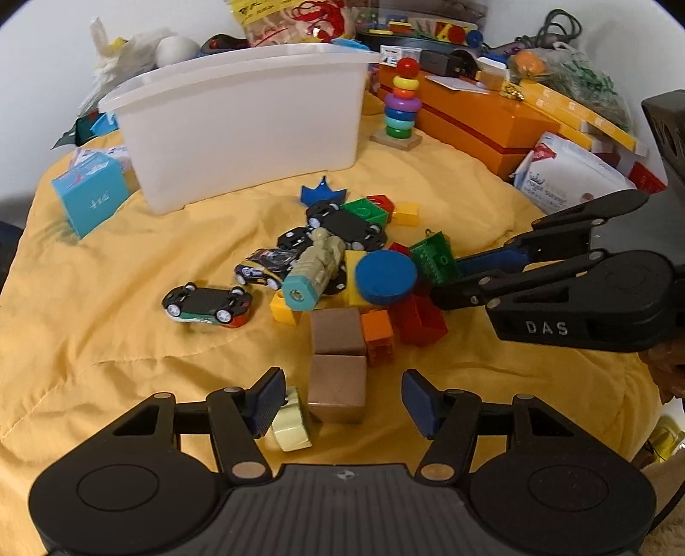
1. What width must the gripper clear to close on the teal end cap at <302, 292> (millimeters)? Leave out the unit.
21
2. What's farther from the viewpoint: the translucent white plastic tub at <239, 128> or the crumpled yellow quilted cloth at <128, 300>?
translucent white plastic tub
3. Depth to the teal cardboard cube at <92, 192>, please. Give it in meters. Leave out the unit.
0.257
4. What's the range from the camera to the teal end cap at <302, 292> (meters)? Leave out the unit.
0.182
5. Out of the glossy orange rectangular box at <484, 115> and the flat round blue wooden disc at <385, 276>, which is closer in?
flat round blue wooden disc
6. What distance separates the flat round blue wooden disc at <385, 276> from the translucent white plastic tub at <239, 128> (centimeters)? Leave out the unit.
20.4
